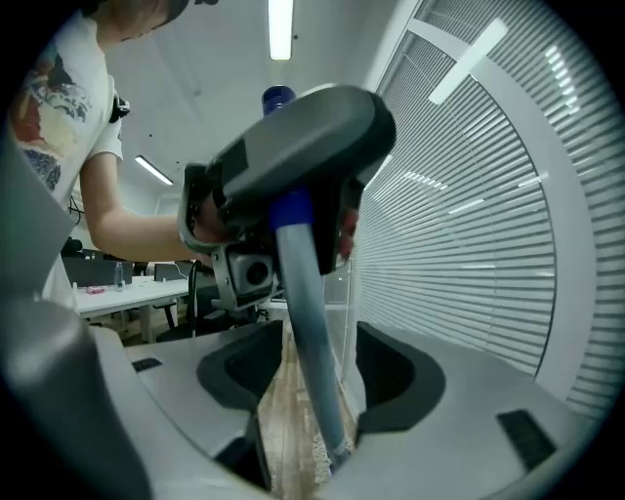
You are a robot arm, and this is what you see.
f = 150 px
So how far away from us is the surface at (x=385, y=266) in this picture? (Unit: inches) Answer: Around 33.8 inches.
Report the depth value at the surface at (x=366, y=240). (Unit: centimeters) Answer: Its depth is about 111.7 centimeters.
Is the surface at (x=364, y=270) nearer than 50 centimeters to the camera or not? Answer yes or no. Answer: no
